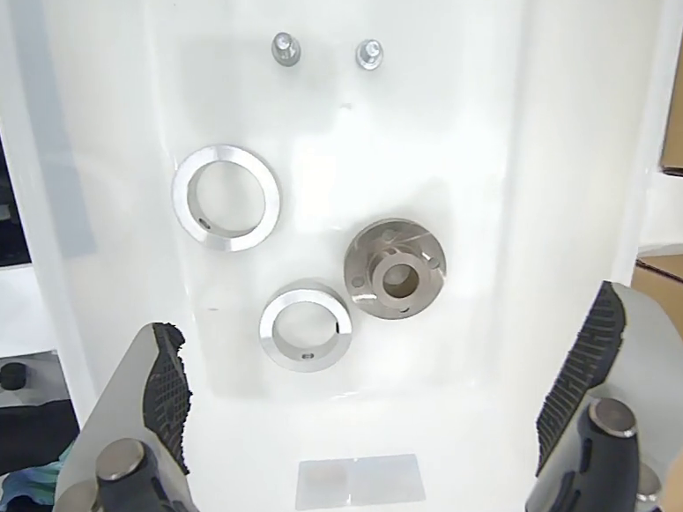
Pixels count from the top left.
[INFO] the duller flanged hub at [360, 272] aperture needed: 0.055 m
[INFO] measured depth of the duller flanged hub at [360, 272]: 0.224 m
